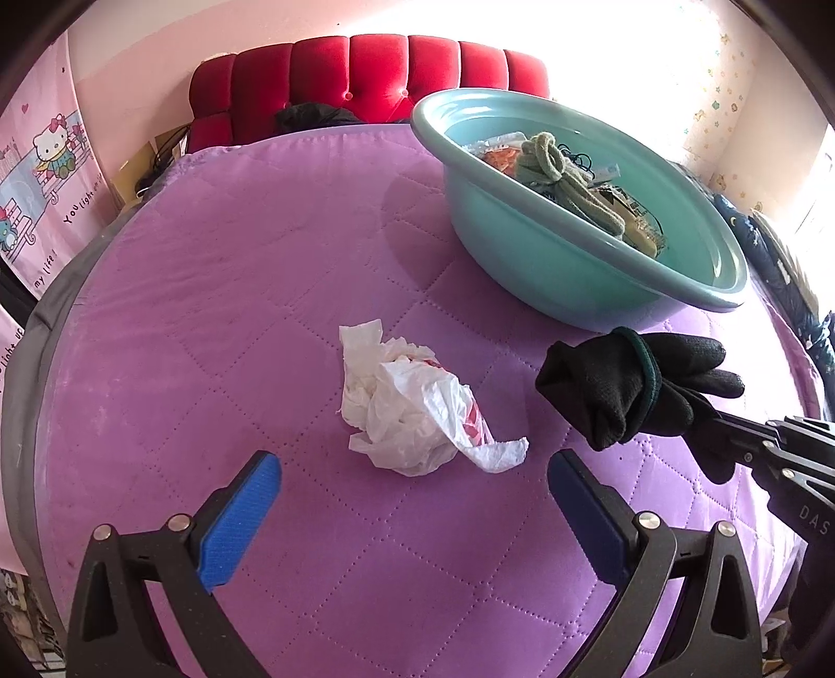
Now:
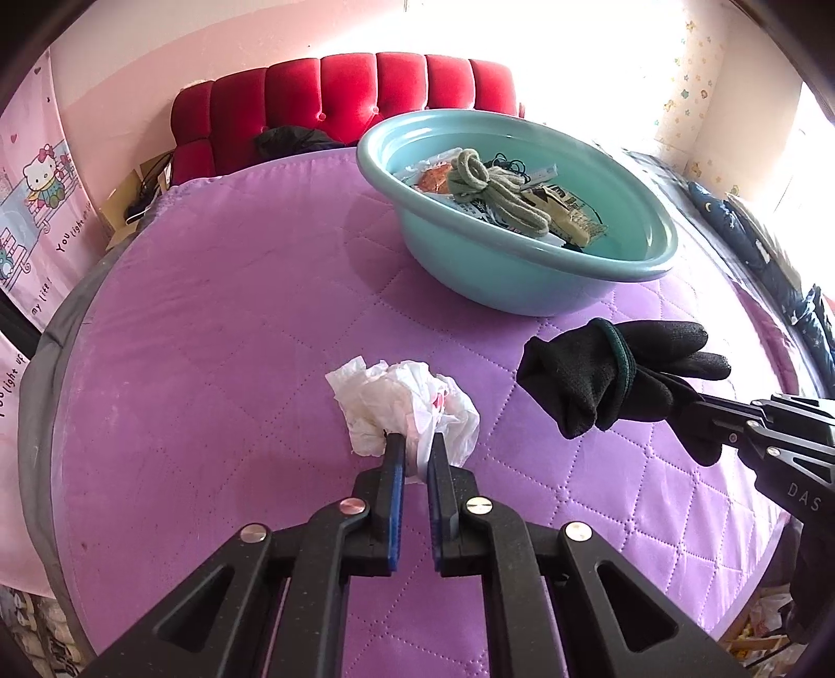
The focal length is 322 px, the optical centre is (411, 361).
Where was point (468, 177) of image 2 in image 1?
[547, 164]
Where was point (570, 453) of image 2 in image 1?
[627, 489]
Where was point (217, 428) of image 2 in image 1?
[224, 445]
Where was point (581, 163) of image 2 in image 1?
[640, 166]
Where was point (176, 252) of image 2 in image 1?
[184, 225]
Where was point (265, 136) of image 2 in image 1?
[287, 112]
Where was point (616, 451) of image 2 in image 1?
[667, 486]
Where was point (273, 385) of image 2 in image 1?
[296, 396]
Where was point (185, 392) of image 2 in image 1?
[185, 397]
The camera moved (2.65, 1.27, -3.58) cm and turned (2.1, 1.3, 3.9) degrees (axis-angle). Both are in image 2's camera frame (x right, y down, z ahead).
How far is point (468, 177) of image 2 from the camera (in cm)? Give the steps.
Match in image 1: (547, 164)
Lens distortion: too large to triangulate
Estimated depth ≈ 18.3 cm
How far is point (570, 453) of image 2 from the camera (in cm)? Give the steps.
Match in image 1: (627, 489)
Lens distortion: too large to triangulate
Estimated depth ≈ 18.4 cm
